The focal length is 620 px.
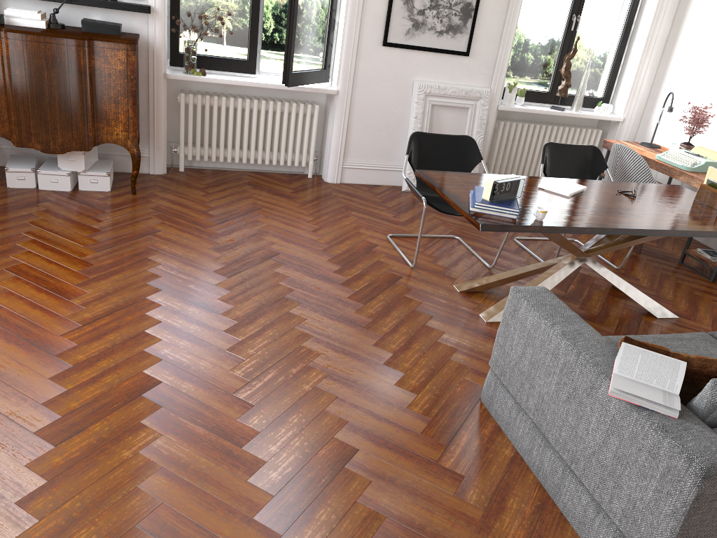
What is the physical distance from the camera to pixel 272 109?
19.3ft

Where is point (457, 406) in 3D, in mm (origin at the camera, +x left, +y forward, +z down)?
(-491, 3079, 615)

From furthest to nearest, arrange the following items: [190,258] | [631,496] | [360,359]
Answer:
1. [190,258]
2. [360,359]
3. [631,496]

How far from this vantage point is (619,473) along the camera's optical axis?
7.23 feet

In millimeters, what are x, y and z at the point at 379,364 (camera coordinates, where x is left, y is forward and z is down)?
(-114, 3326, 439)

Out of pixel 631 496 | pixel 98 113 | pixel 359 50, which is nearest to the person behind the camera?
pixel 631 496

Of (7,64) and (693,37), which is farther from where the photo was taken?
(693,37)

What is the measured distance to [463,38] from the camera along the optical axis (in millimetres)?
5931

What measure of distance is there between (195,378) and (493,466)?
1449mm

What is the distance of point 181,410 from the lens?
2.77 metres

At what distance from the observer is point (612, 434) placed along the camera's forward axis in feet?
7.34

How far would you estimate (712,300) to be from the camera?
15.7ft

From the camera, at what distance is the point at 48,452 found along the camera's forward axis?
243cm

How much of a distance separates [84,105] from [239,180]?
1571 millimetres

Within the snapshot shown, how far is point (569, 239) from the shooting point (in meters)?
5.60

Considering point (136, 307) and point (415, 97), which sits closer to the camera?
point (136, 307)

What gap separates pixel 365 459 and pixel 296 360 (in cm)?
79

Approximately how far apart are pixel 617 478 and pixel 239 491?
1398mm

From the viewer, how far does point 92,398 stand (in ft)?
9.05

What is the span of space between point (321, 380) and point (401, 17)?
3.93 meters

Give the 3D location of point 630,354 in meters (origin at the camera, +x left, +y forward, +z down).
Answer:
(-0.99, 2.27, 0.26)

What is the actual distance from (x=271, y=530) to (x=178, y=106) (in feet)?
15.3

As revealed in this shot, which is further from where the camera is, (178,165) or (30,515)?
(178,165)
